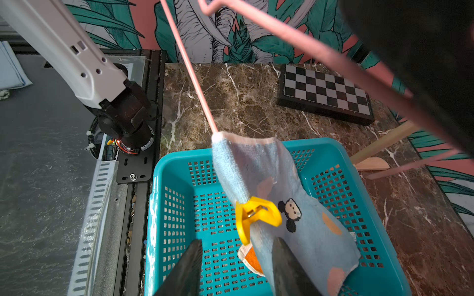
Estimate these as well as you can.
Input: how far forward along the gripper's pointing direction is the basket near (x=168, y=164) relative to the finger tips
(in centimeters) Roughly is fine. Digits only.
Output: 17
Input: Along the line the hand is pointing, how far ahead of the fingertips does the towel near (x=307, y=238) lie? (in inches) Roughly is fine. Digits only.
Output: 5
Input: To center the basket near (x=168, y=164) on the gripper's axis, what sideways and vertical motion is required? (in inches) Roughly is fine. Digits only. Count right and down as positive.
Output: -4, 2
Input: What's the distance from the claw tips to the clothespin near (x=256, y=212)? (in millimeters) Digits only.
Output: 28
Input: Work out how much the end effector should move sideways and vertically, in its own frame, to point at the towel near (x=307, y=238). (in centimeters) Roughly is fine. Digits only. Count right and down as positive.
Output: 11, 14
